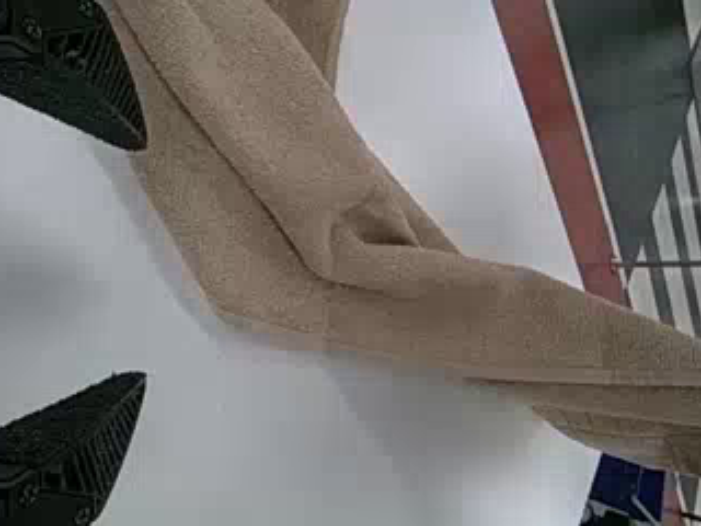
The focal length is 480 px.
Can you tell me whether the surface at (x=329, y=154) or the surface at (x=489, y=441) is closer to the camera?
The surface at (x=329, y=154)
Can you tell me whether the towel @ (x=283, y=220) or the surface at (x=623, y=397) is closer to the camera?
The towel @ (x=283, y=220)
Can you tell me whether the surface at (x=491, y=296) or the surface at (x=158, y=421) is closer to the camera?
The surface at (x=158, y=421)
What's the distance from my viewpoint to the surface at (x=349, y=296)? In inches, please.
12.1 inches
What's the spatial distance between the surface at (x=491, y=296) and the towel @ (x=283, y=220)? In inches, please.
5.6 inches
